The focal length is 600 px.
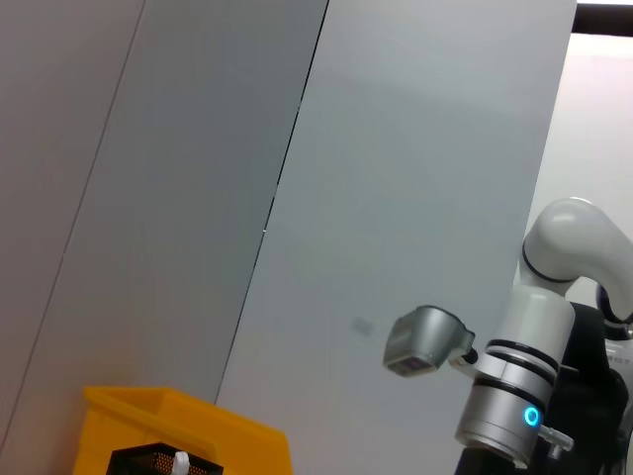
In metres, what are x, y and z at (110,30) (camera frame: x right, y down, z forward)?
(-0.197, -0.208, 0.600)

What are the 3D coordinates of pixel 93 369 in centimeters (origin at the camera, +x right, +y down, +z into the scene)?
(-24.3, 14.6, 68.2)

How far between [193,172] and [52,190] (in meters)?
0.22

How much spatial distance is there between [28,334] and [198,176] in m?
0.29

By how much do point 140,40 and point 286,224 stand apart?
40.8 cm

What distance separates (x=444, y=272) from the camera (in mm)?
908

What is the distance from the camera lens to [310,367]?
93.5cm

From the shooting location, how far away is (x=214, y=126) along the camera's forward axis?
2.600 ft

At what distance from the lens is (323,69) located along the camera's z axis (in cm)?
100.1

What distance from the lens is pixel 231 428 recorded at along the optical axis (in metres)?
0.70

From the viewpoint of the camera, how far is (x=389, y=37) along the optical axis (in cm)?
98.0

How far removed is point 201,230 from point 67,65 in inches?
11.90

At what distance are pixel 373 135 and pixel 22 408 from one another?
62.8cm

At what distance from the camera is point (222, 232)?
2.841 ft

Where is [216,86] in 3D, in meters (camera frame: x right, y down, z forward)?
(-0.120, -0.198, 0.779)

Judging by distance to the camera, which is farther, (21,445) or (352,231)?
(352,231)

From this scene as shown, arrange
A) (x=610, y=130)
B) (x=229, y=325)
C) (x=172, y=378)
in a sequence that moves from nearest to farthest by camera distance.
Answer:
1. (x=172, y=378)
2. (x=229, y=325)
3. (x=610, y=130)

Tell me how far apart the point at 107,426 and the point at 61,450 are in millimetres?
80

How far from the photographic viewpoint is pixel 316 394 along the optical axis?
0.93 metres

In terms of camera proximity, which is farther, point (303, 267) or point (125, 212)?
point (303, 267)

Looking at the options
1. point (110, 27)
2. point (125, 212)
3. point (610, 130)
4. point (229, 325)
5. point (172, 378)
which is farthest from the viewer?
point (610, 130)

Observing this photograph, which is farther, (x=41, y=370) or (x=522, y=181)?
(x=522, y=181)

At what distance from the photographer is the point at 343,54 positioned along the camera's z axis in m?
1.00
